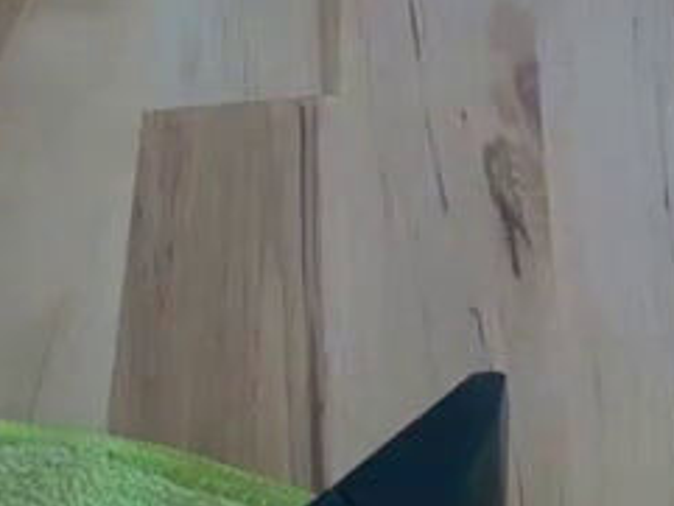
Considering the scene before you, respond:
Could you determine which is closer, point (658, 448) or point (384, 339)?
point (658, 448)

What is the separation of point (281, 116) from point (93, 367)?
0.212 feet

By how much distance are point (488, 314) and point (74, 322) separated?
8.4 cm

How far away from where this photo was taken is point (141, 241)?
20.3 centimetres

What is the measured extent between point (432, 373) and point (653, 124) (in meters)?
0.070

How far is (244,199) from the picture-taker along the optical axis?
201 mm

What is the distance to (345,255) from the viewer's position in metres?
0.190

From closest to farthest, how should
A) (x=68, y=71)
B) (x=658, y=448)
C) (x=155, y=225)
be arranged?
(x=658, y=448) → (x=155, y=225) → (x=68, y=71)

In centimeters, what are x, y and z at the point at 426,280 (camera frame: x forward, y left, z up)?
(18.3, -1.8, -0.6)

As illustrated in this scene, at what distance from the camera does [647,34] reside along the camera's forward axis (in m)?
0.192

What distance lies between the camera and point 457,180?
0.190m

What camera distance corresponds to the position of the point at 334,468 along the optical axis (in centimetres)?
17.3

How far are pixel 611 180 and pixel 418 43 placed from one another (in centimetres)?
5.5

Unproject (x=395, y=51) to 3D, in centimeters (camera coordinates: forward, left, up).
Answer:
(20.6, -1.4, 4.5)

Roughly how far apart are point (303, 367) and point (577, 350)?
5.3 cm

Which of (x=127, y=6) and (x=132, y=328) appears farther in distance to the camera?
(x=127, y=6)

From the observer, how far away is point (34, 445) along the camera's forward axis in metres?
0.190

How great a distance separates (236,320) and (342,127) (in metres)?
0.047

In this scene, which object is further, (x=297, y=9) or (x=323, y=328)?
(x=297, y=9)

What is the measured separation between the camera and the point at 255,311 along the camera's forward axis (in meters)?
0.190

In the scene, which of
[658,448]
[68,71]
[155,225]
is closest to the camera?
[658,448]

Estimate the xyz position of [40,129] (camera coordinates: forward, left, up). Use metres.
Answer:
(0.221, 0.064, 0.027)

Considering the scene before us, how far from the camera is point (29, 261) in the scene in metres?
0.207
